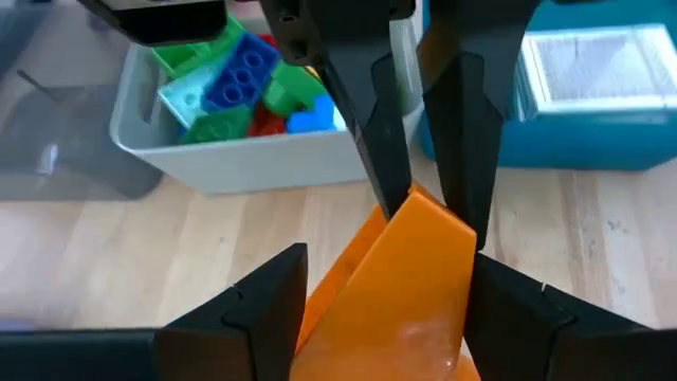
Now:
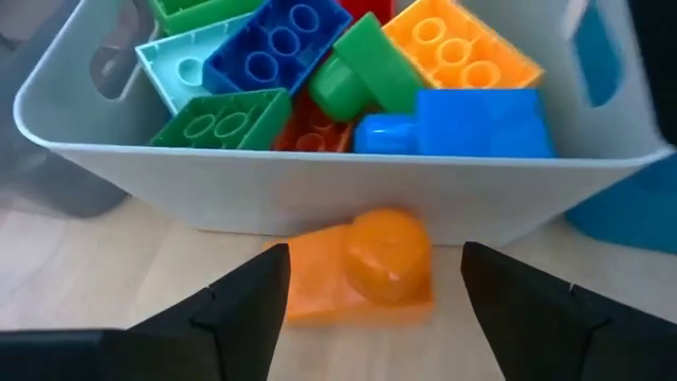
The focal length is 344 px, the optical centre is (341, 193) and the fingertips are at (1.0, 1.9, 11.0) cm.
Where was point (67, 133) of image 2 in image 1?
[135, 145]
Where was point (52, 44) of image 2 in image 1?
[119, 97]
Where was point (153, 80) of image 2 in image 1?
[171, 108]
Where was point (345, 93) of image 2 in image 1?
[283, 101]
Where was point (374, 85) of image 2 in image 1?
[298, 94]
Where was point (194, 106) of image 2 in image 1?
[198, 121]
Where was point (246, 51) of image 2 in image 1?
[223, 85]
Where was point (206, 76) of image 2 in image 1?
[203, 104]
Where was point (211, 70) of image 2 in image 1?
[205, 100]
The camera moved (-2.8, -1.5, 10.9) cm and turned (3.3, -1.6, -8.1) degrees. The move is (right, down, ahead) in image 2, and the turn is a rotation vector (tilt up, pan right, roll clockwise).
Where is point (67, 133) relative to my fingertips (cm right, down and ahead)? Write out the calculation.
In image 1: (135, 145)
Lens distortion: small
With the camera's turn undone = (135, 145) rotated by (-3.3, 1.6, 8.1) degrees = (157, 138)
Parallax in x = 157 - 67 = 90 px
Pixels from centre = 157 - 341 = -184 px
Depth = (focal length * move right - pixels from centre * move ahead) / parallax = (344 * (-2.8) - (-184) * 10.9) / 90 = (-963.2 - (-2005.6)) / 90 = 1042.4 / 90 = 11.6 cm
Right of the camera ≈ -9.4 cm
Down from the camera ≈ -2.1 cm
Offset = (right, down, depth) - fingertips = (-9.4, -2.1, 11.6) - (1.0, 1.9, 11.0) = (-10.4, -4.0, 0.6) cm
Between the fingers? no
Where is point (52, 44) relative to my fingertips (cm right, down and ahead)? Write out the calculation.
In image 1: (119, 97)
Lens distortion: small
With the camera's turn undone = (119, 97) rotated by (-3.3, 1.6, 8.1) degrees = (150, 91)
Parallax in x = 150 - 52 = 98 px
Pixels from centre = 150 - 341 = -191 px
Depth = (focal length * move right - pixels from centre * move ahead) / parallax = (344 * (-2.8) - (-191) * 10.9) / 98 = (-963.2 - (-2081.9)) / 98 = 1118.7 / 98 = 11.4 cm
Right of the camera = (x - centre x) * depth / focal length = (52 - 341) * 11.4 / 344 = -9.6 cm
Down from the camera = (y - centre y) * depth / focal length = (44 - 193) * 11.4 / 344 = -4.9 cm
Offset = (right, down, depth) - fingertips = (-9.6, -4.9, 11.4) - (1.0, 1.9, 11.0) = (-10.6, -6.8, 0.4) cm
Between the fingers? no
